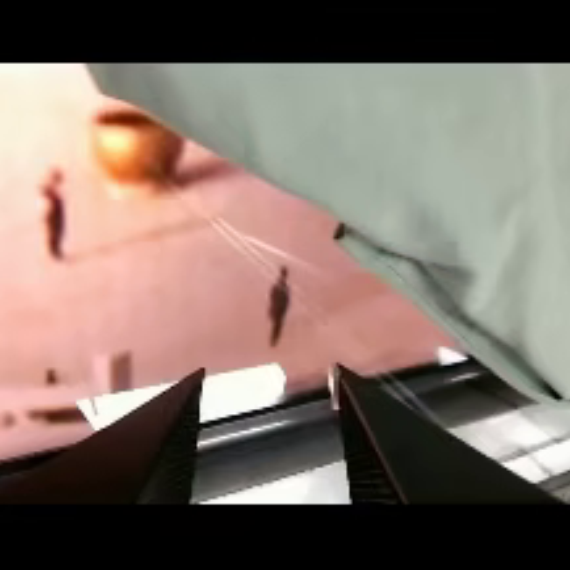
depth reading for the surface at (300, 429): 30.3cm
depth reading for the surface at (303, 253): 25.5cm
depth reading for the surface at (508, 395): 37.7cm
